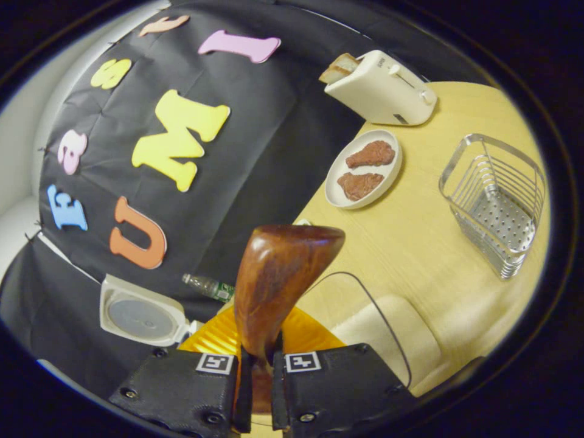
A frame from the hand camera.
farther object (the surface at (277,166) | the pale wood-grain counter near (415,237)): The surface at (277,166)
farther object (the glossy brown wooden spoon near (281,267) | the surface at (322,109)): The surface at (322,109)
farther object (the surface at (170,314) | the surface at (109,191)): The surface at (109,191)
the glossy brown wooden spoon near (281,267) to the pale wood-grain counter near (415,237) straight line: 255mm
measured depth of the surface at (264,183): 627mm
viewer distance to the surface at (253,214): 661mm
